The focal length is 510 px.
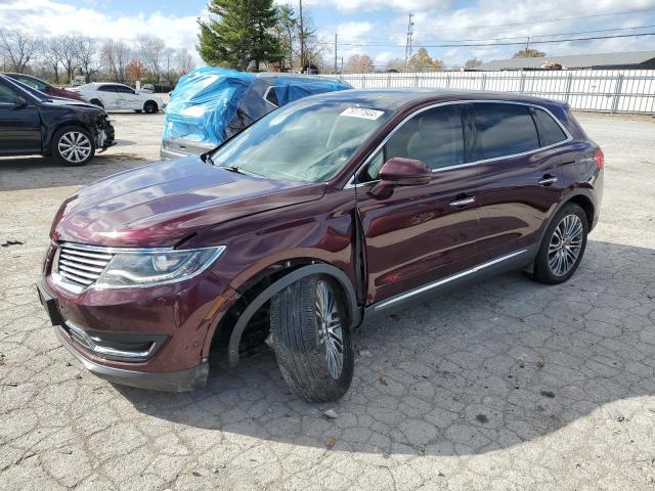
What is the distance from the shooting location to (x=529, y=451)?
2.58 metres

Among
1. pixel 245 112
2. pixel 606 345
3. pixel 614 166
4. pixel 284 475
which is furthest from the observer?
pixel 614 166

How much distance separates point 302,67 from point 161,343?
175ft

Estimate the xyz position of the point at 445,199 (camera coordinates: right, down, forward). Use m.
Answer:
(0.80, -0.31, 3.46)

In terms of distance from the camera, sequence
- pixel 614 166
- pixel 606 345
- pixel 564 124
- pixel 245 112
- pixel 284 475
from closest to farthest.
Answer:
pixel 284 475
pixel 606 345
pixel 564 124
pixel 245 112
pixel 614 166

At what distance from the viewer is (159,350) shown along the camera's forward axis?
8.15 ft

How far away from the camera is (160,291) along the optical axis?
7.86ft

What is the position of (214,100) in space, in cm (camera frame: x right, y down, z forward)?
(-186, -238, 838)

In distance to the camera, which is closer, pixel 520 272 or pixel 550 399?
pixel 550 399

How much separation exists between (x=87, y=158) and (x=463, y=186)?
28.4ft

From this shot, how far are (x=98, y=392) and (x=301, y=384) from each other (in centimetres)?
119

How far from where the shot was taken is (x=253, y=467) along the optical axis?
2.42 metres

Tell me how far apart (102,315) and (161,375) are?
41cm

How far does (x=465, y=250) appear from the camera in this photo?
3.71m

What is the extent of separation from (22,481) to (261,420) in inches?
44.3

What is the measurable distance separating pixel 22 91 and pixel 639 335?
9.93 m

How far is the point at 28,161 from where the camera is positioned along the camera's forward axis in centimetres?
1050

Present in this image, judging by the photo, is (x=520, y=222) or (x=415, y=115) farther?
(x=520, y=222)

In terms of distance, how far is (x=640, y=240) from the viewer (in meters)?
6.05

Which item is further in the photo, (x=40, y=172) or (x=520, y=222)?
(x=40, y=172)

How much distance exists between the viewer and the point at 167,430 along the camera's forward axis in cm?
267

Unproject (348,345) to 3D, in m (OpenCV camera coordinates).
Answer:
(0.13, 0.60, 3.06)

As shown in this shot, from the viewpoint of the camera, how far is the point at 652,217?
23.4ft
